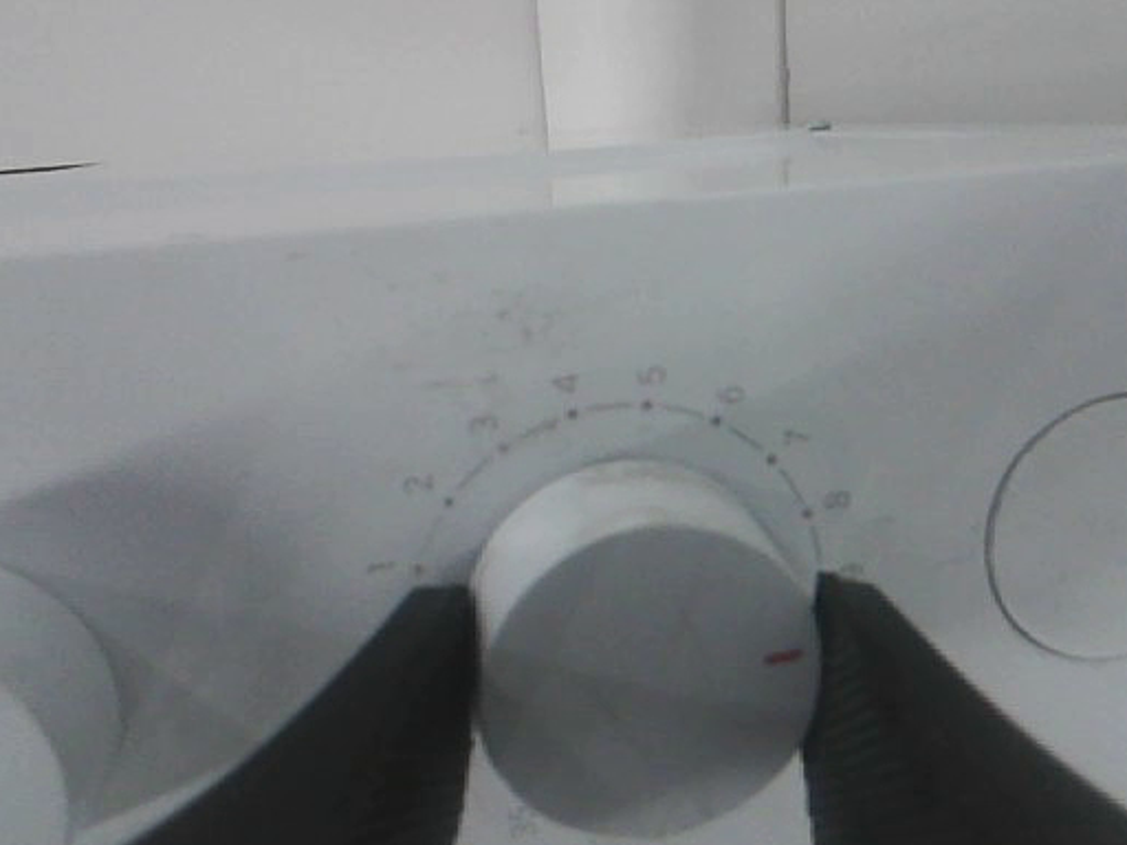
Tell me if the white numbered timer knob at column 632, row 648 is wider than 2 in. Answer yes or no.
No.
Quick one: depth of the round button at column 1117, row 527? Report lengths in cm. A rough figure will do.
About 14 cm.
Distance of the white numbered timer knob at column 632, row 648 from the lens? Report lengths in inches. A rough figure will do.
About 4 in.
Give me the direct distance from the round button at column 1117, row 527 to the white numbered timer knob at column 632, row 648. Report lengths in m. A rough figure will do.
About 0.07 m.
